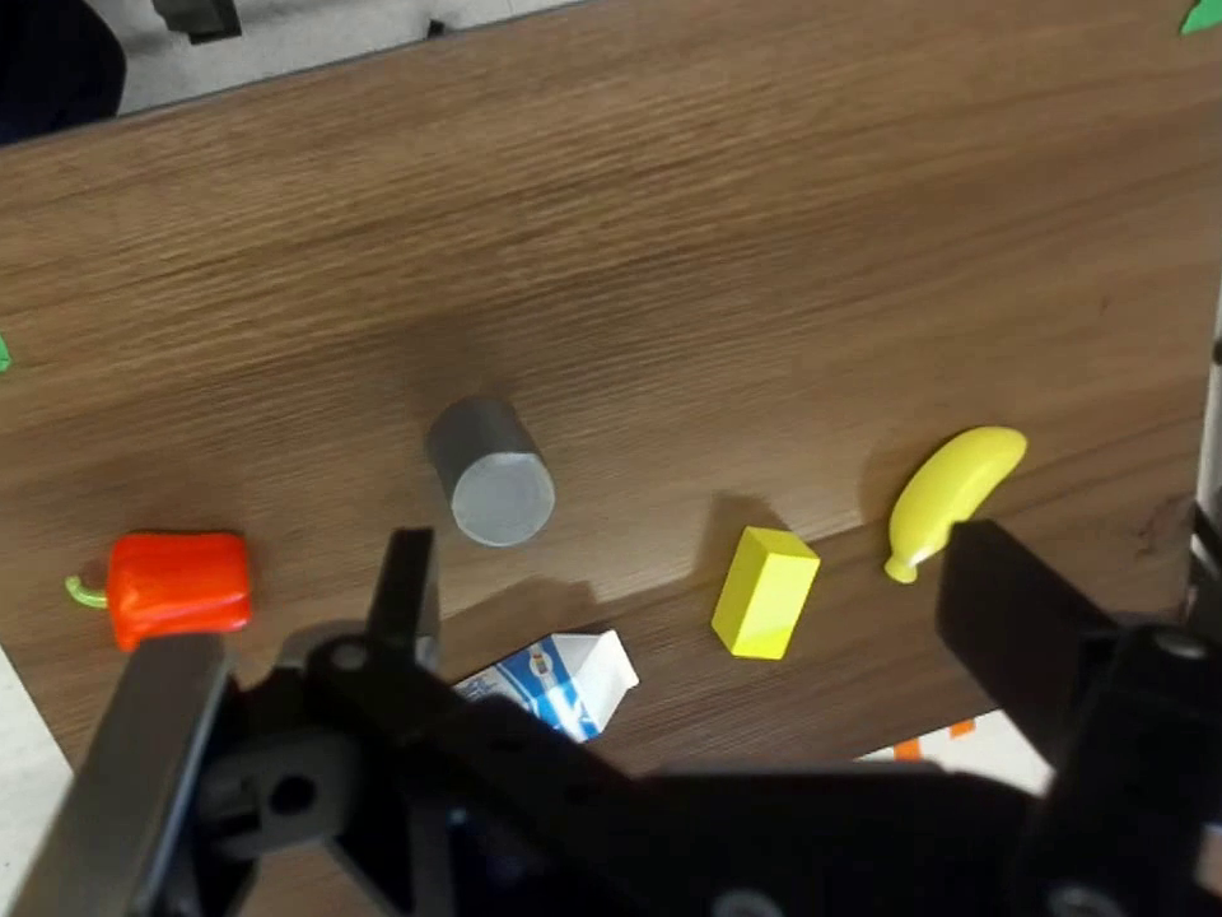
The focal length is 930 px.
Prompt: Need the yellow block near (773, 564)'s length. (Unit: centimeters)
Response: Roughly 7.3 cm.

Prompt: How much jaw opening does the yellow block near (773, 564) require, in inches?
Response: Probably around 1.6 in.

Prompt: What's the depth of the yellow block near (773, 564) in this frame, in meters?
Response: The yellow block near (773, 564) sits about 0.483 m away.

